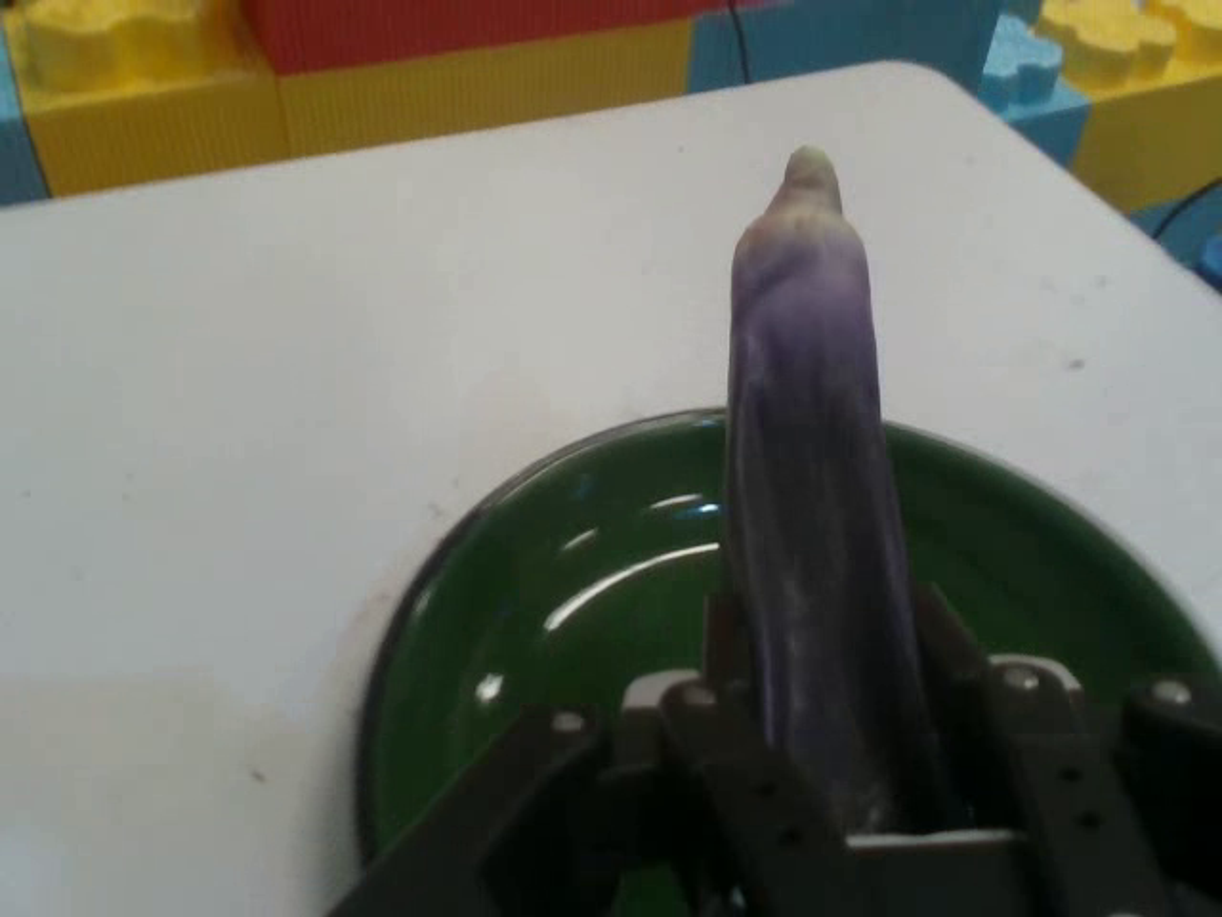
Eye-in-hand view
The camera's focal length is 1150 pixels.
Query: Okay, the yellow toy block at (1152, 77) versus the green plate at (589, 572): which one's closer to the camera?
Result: green plate
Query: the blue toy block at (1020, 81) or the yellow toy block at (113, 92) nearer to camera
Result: yellow toy block
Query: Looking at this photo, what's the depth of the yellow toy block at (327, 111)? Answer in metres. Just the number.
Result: 0.765
